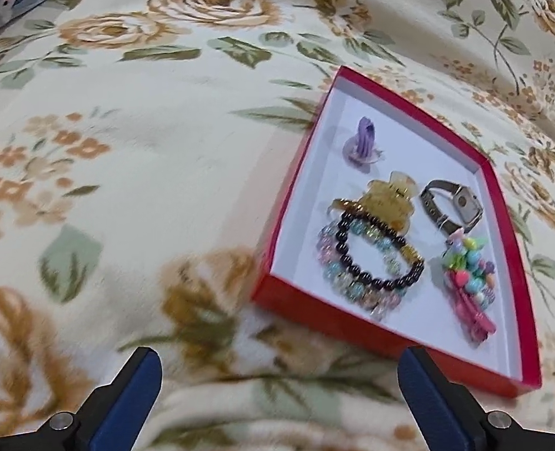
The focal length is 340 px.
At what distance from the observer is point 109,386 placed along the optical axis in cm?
7.8

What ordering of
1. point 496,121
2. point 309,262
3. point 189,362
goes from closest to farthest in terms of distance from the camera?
point 189,362, point 309,262, point 496,121

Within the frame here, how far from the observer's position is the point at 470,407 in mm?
69

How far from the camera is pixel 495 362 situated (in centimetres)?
20.0

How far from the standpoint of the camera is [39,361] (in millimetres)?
137

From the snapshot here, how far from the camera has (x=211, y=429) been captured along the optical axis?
13.5 centimetres

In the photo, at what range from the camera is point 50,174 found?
0.203 meters

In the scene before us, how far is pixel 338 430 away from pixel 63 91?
0.344 metres

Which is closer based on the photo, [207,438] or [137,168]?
[207,438]

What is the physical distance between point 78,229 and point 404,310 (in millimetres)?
209

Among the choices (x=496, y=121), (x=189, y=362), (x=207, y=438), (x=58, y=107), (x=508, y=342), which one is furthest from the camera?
(x=496, y=121)

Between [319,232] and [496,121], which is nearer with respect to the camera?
[319,232]

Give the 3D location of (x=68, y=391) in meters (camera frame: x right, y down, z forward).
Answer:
(-0.109, 0.083, 0.137)

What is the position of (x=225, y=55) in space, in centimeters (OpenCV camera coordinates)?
(-6.0, -20.1, 36.3)

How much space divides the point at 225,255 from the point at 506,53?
0.651 m

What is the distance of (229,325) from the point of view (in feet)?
0.547

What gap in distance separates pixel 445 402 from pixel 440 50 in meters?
0.598

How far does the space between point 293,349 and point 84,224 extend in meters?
0.144

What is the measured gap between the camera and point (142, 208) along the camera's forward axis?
20.2cm

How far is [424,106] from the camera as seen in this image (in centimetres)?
43.0

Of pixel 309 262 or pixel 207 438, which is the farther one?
pixel 309 262

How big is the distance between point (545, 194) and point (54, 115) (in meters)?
0.630

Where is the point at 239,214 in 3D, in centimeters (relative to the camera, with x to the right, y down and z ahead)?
(-2.3, -0.7, 20.7)
